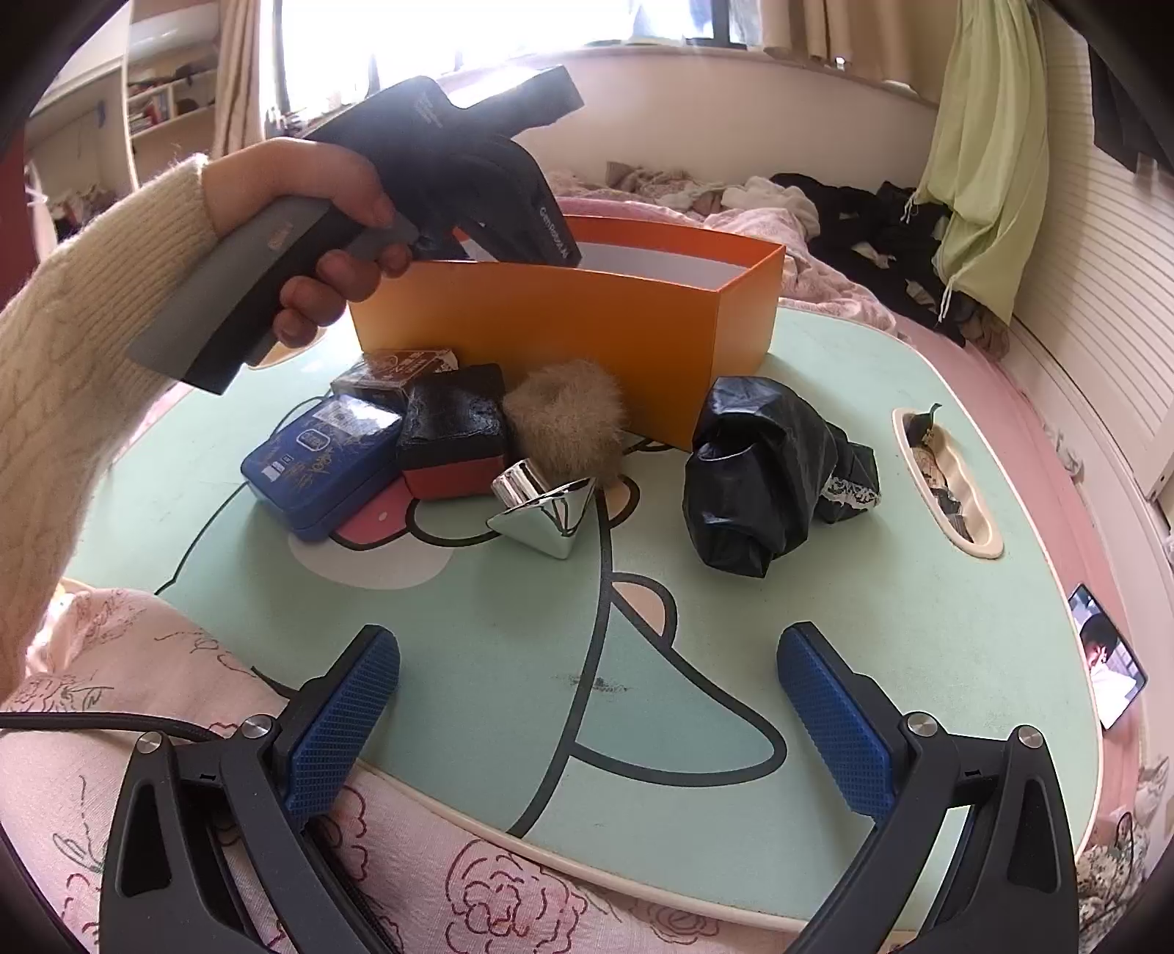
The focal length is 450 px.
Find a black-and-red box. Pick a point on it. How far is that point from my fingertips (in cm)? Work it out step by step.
Where the fingertips would meet: at (589, 623), depth ≈ 12.9 cm
Black-and-red box: at (456, 434), depth ≈ 14.6 cm
Ahead = object depth - fingertip depth = 14.6 - 12.9 = 1.7 cm
Right of the fingertips ≈ -4.5 cm
Down from the fingertips ≈ -5.8 cm
Distance = √(ahead² + right² + down²) = √(1.7² + (-4.5)² + (-5.8)²) = 7.5 cm
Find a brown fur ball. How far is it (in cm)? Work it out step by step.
Pixel: (565, 418)
Edge pixels: (520, 449), (624, 405)
Apparent size = √((624 - 520)² + (449 - 405)²) = 113 px
True size ≈ 3.9 cm
Distance = focal length × true size / apparent size = 450 × 3.9 / 113 = 15.5 cm
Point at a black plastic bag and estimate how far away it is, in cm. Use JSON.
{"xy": [756, 478], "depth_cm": 10.9}
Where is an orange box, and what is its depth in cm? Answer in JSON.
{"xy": [557, 323], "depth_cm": 17.2}
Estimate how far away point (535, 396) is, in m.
0.160
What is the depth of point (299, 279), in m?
0.120
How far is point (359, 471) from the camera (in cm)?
15.3
